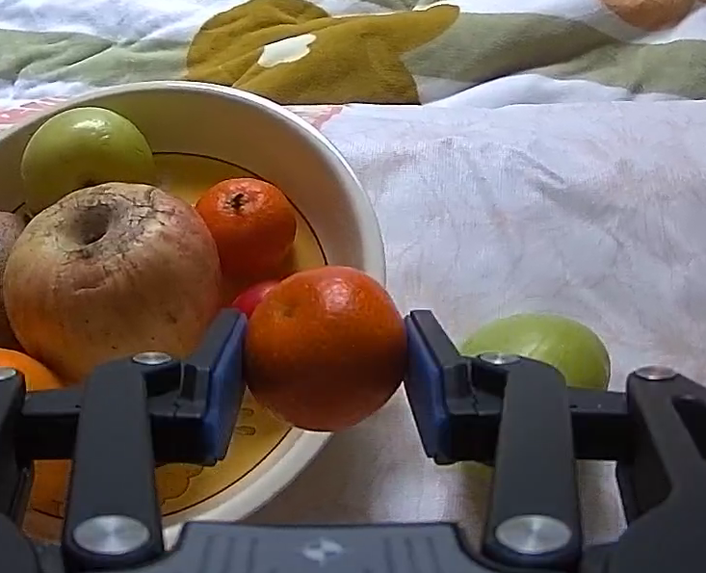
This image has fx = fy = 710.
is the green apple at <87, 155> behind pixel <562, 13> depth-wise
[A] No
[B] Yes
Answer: A
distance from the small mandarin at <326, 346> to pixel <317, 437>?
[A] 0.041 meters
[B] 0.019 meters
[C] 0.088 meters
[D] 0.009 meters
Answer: C
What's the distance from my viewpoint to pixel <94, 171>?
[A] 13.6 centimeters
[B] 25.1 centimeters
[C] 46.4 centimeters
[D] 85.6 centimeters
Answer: B
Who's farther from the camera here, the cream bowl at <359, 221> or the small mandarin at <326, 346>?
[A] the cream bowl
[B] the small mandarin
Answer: A
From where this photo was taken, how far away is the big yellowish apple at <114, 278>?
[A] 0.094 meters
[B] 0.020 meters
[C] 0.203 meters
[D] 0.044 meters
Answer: C
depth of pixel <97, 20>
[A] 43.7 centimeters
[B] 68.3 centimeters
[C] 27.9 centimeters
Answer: B
